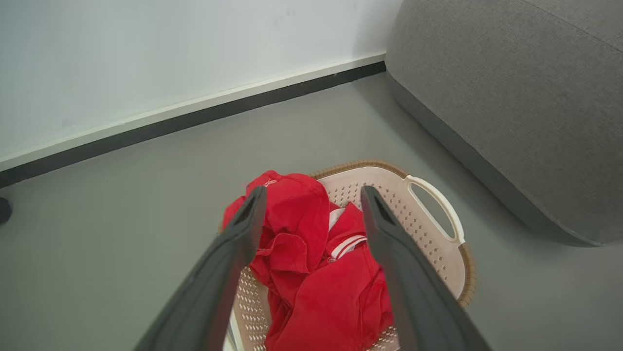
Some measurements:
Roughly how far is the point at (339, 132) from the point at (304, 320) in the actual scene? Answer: 45.4 cm.
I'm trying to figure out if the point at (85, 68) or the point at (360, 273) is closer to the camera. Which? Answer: The point at (360, 273).
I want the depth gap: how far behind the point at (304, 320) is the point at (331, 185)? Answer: 8.2 cm.
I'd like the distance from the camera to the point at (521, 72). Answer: 34.4 cm.
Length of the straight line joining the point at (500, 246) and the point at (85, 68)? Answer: 87.0 cm.
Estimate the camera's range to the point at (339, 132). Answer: 62.3 cm.
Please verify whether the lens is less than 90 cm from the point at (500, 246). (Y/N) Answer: Y.
